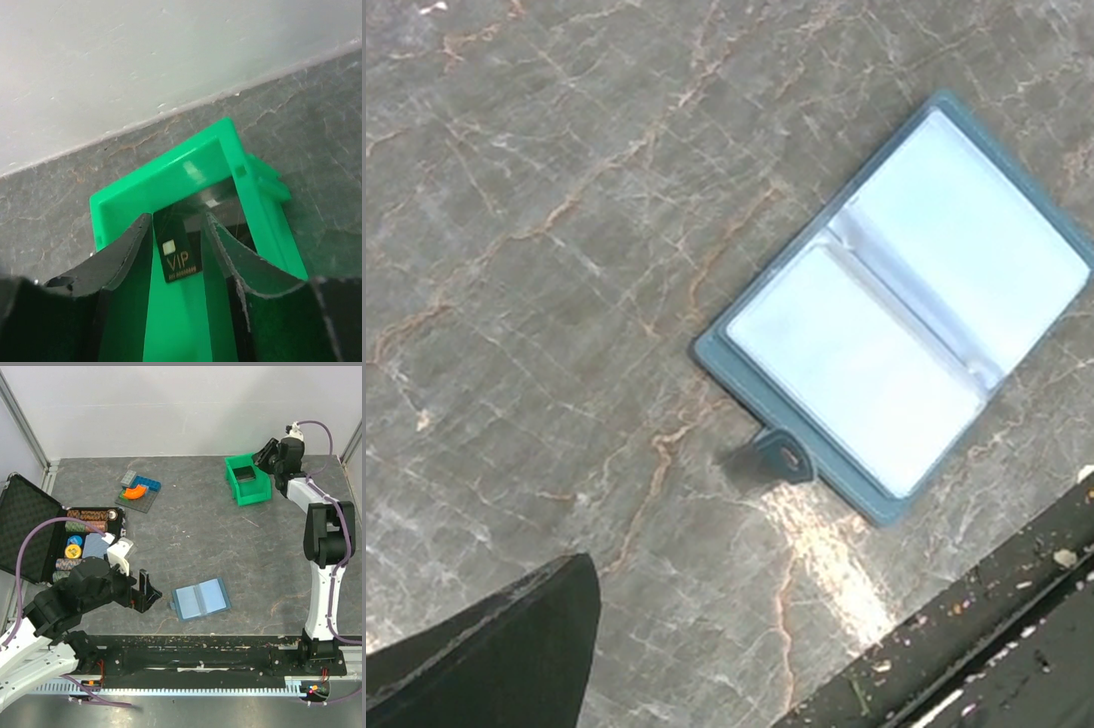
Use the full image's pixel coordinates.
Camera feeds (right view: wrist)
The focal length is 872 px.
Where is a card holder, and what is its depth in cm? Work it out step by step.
Position in the image: (900, 307)
Opposite edges: (787, 440), (1033, 183)
Apparent span = √((1033 − 787)² + (440 − 183)²) = 356 px
Real span ≈ 15.0 cm
Distance from the camera = focal length × real span / apparent span = 872 × 15.0 / 356 = 36.7 cm
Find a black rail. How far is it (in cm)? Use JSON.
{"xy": [1037, 665], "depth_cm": 36.5}
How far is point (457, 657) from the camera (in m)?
0.10
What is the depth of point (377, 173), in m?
0.30
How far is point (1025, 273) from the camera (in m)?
0.36
